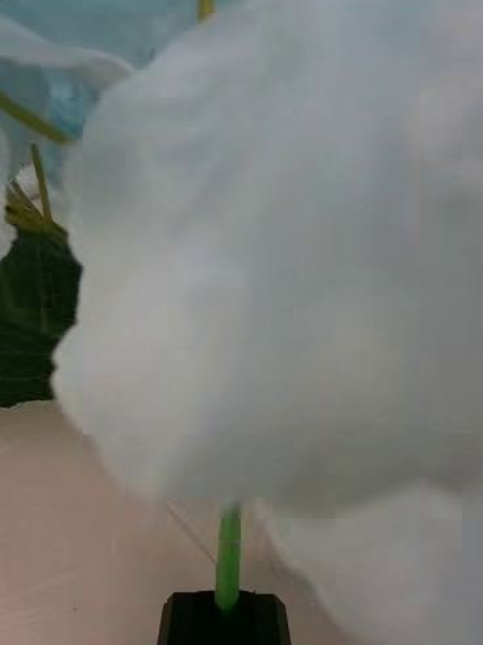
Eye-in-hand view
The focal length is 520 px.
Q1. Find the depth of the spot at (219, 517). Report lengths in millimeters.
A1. 120 mm

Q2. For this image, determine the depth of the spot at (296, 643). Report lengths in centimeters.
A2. 11.5 cm

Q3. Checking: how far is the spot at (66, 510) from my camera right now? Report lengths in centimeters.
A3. 12.1 cm

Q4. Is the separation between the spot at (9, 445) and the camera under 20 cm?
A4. Yes

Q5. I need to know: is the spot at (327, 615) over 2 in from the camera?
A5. Yes

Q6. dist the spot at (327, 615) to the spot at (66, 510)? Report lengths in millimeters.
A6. 66 mm

